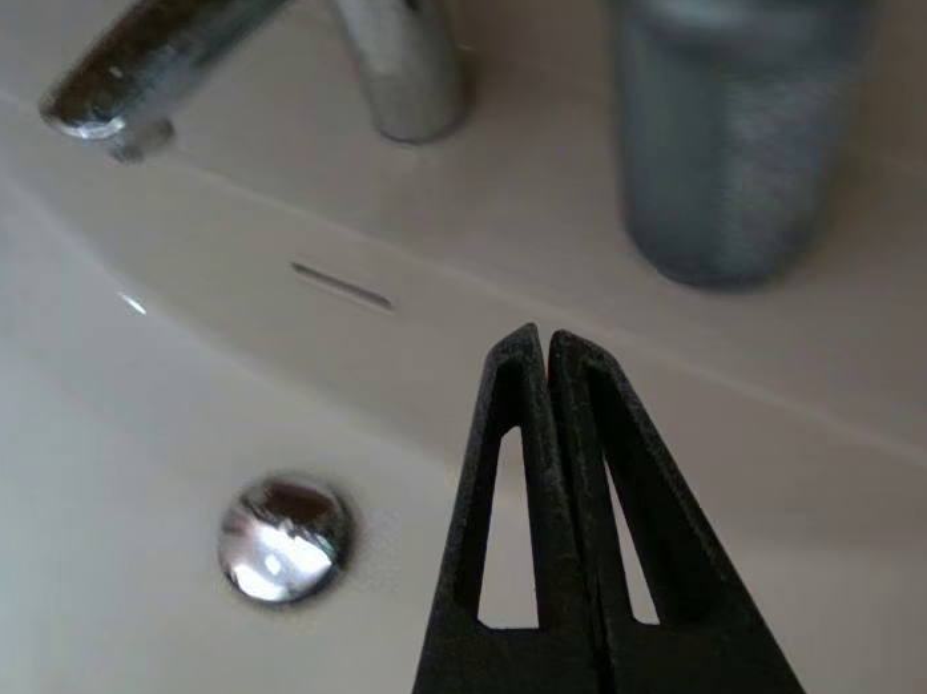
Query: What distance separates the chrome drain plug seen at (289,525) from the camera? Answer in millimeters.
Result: It's roughly 424 mm from the lens.
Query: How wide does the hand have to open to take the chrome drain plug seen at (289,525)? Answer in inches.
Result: It's about 2.6 in across.
